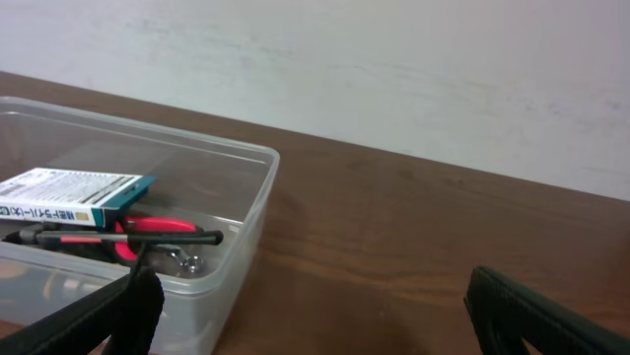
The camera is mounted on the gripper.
Prompt: From the camera, how far is the spot at pixel (x=343, y=333), in cm? Format: JSON
Response: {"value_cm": 27.4}

Prompt: What's the range from the camera to the spot at pixel (x=171, y=144), in cm? Format: JSON
Response: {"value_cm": 33.5}

Prompt: closer to camera: the spot at pixel (x=608, y=299) or the spot at pixel (x=436, y=72)? Format: JSON
Response: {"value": "spot at pixel (x=608, y=299)"}

Prompt: I want to know how far the spot at pixel (x=500, y=91) is from the camera. Give it in cm. Format: JSON
Response: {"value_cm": 51.9}

Prompt: Could you estimate how far the spot at pixel (x=572, y=266) is from the camera, in cm? Format: JSON
Response: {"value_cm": 40.3}

